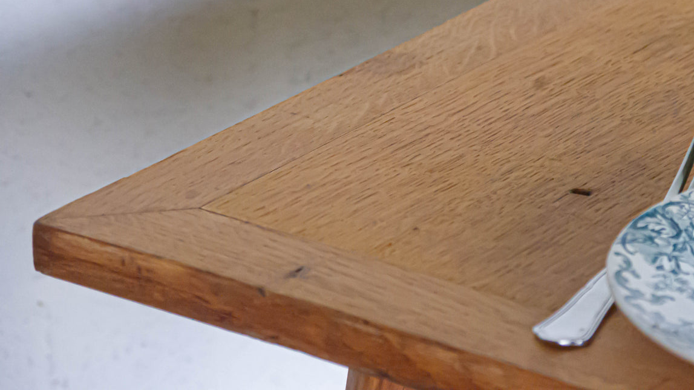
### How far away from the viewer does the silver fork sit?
27.3 in

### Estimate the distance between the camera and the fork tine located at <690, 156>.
30.9 in

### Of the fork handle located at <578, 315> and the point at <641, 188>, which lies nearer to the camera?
The fork handle located at <578, 315>

